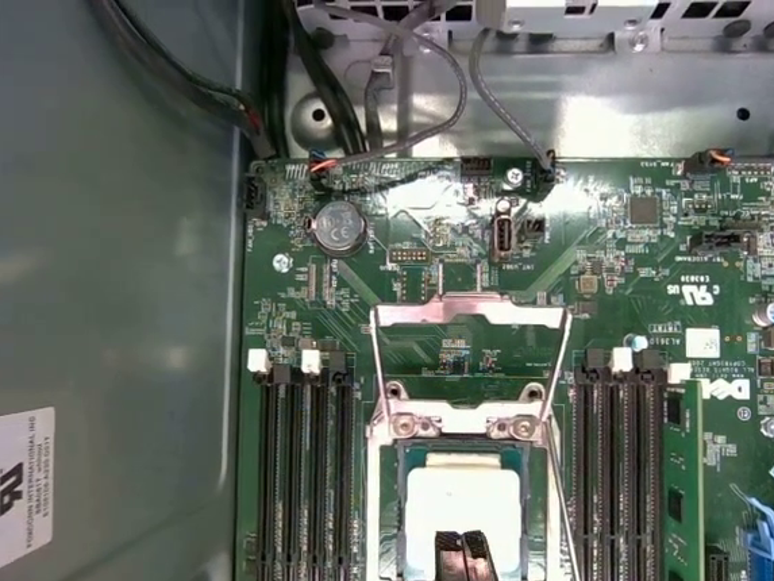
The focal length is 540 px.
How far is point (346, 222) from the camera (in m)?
0.213
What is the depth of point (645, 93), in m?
0.230
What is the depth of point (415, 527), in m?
0.202
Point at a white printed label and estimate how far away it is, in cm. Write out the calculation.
Location: (22, 485)
Edges: (23, 412), (23, 556)
Size in pixels = 556 - 412 = 144 px
Real size ≈ 3.0 cm
Depth = focal length · real size / size in pixels = 540 · 3.0 / 144 = 11.2 cm
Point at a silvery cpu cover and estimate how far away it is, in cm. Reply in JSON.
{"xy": [519, 427], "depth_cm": 20.5}
